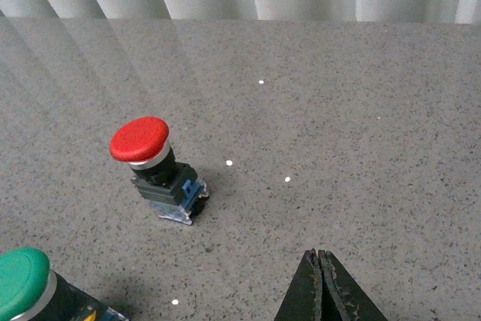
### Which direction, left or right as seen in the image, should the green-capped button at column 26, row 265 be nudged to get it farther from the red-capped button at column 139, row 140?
Left.

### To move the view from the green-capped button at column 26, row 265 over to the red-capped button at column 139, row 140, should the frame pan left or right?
Right.

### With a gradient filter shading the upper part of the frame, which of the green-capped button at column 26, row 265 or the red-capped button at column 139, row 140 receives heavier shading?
The red-capped button.

